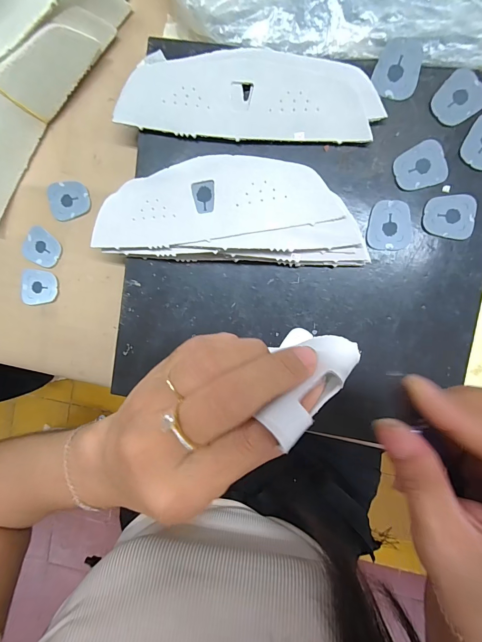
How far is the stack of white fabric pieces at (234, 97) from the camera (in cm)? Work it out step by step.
Opposite edges: (116, 100), (385, 110)
Real size ≈ 21.1 cm
Apparent size = √((385 − 116)² + (110 − 100)²) = 269 px
Focal length ≈ 330 px
Depth = focal length × real size ÷ apparent size = 330 × 21.1 ÷ 269 = 25.9 cm
